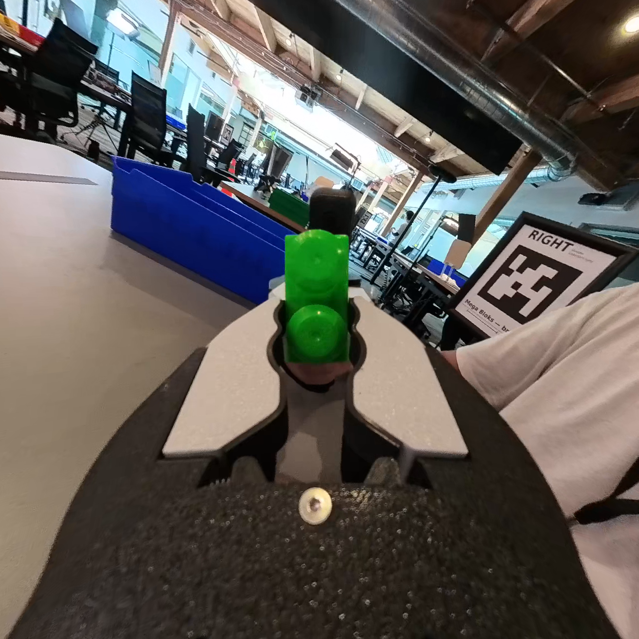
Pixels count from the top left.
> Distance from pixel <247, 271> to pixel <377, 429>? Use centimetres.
38.3 cm
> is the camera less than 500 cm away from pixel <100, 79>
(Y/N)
Y
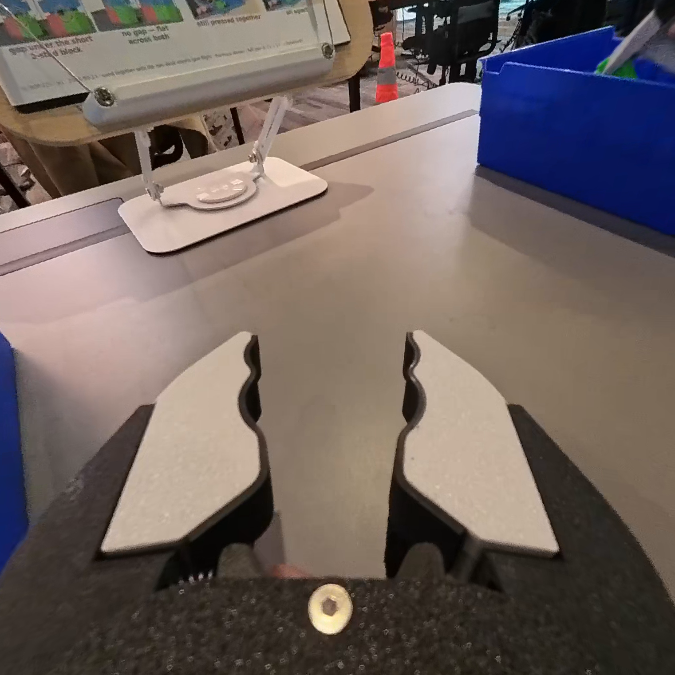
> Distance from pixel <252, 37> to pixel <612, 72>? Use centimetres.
33.5 cm
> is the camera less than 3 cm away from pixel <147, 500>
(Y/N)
N
